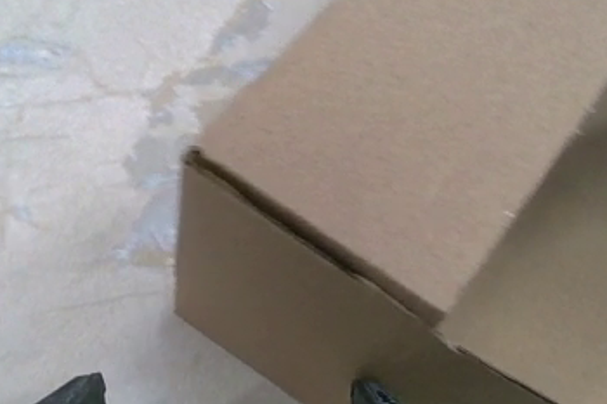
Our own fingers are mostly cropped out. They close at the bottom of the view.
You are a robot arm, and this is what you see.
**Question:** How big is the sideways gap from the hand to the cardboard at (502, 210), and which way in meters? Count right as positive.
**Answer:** 0.046

